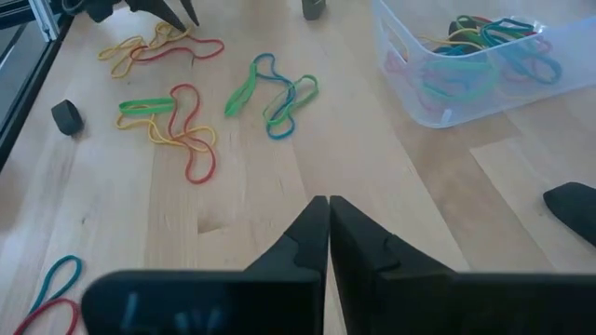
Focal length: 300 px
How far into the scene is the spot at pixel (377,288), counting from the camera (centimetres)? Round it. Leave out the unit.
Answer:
6
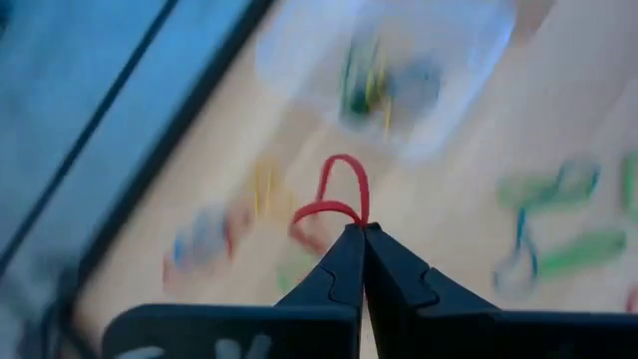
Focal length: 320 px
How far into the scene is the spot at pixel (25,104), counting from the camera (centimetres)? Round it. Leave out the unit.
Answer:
152
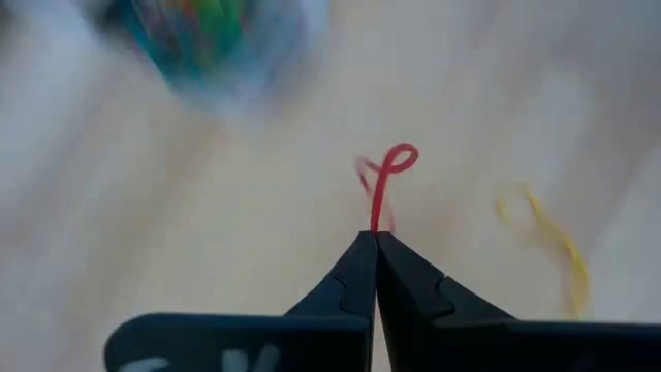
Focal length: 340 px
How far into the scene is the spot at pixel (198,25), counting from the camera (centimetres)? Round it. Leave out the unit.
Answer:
24
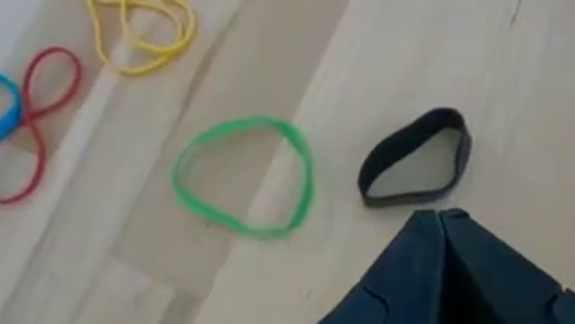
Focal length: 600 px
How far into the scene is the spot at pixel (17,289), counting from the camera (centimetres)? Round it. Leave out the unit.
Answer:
27
